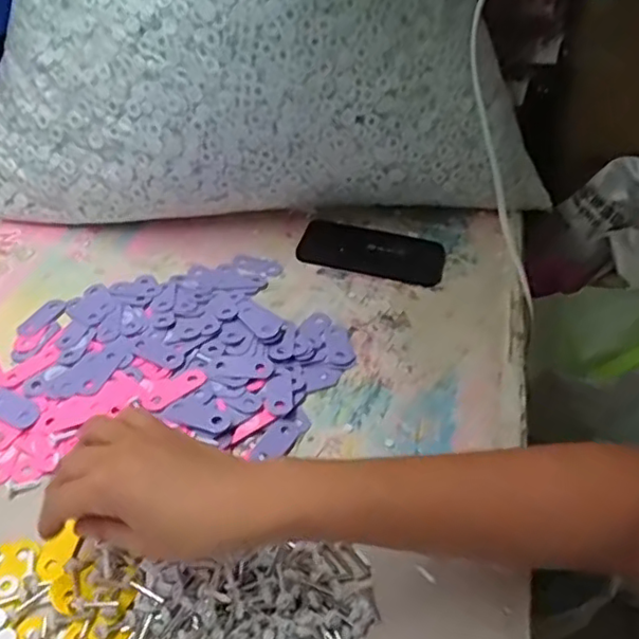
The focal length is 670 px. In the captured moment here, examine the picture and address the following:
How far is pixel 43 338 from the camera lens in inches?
25.49

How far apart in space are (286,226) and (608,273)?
0.630 metres

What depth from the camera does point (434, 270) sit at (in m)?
0.756

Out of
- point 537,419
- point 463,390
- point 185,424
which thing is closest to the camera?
point 185,424

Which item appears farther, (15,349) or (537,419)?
(537,419)

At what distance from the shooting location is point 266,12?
606 millimetres

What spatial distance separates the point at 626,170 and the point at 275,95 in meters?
0.608

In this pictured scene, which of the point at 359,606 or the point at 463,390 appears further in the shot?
the point at 463,390

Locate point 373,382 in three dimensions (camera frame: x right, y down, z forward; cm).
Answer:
(5.1, 5.9, 62.4)

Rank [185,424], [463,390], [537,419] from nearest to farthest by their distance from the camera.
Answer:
[185,424], [463,390], [537,419]

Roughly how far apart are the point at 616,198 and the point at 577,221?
0.067m

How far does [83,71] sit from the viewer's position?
2.210ft

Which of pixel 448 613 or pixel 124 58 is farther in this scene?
pixel 124 58

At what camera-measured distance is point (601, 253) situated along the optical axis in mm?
1133

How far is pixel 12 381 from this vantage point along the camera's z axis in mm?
604

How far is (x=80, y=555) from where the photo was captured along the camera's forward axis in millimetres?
472

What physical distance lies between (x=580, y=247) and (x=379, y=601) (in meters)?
0.839

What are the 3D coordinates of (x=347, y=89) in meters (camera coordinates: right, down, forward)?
(0.028, -0.227, 0.660)

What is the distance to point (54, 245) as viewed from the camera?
762 mm

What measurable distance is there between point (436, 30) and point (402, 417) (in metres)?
0.397

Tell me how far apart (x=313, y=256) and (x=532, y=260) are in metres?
0.589

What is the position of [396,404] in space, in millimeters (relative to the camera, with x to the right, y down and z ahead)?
(70, 78, 609)

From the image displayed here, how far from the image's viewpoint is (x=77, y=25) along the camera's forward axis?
664 millimetres
